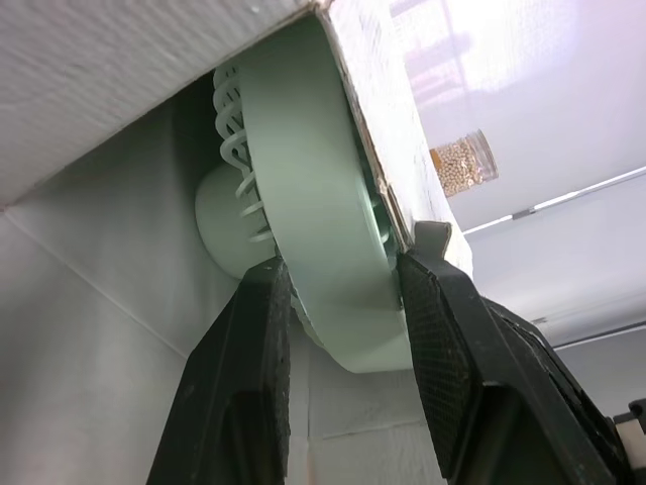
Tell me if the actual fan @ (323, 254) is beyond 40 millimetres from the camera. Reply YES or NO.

YES.

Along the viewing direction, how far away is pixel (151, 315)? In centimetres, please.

11.9 centimetres.

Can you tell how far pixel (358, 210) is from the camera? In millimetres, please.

87 millimetres.

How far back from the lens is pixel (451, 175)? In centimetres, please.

43.1 centimetres.

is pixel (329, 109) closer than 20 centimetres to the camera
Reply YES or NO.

YES.

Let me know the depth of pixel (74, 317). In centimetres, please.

9.5 centimetres.

